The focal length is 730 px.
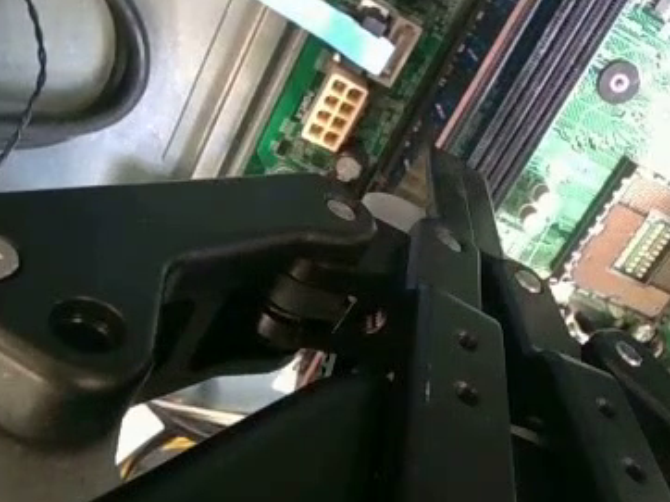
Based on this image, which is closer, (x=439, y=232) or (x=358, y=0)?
(x=439, y=232)

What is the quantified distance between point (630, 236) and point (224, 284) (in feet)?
0.503

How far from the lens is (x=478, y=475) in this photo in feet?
0.232

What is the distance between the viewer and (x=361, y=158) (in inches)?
7.52

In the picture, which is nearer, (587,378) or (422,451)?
(422,451)

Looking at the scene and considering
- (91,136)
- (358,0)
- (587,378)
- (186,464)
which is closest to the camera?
(186,464)

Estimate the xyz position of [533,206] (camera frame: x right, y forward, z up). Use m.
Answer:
(0.058, 0.208, 0.013)

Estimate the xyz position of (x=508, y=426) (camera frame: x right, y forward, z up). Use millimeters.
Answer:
(19, 79, -19)

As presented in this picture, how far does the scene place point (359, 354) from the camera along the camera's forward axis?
0.355 ft

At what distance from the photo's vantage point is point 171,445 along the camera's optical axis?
0.243 meters

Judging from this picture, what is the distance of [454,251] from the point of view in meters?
0.118

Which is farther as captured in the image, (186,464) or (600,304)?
(600,304)

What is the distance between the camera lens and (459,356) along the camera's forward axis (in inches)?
3.45

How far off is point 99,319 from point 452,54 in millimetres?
128

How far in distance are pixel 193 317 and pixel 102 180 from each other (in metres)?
0.133

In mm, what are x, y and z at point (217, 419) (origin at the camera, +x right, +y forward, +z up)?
(-38, 251, -56)

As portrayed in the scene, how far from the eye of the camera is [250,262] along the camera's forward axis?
0.323 feet

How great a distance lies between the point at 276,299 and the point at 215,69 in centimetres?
11.4

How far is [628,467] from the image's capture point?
0.266 ft

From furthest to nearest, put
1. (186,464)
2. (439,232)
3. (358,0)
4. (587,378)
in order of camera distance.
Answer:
1. (358,0)
2. (439,232)
3. (587,378)
4. (186,464)

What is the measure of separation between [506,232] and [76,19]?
132 mm

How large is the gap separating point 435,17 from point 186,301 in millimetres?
117

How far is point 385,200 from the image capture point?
0.134 m
